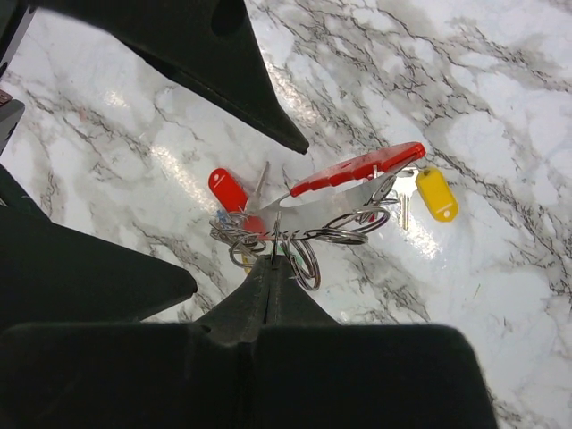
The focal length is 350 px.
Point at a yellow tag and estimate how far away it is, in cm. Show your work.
Position in the image: (433, 188)
Opposite edges: (423, 169), (450, 220)
Size in the image = √((450 − 423)² + (220 − 169)²) = 58 px
Actual size ≈ 4.9 cm
Distance from the camera = focal length × actual size / size in the image = 350 × 4.9 / 58 = 29.6 cm
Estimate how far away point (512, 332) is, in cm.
30.1
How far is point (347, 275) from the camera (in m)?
0.307
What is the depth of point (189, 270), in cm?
31.9
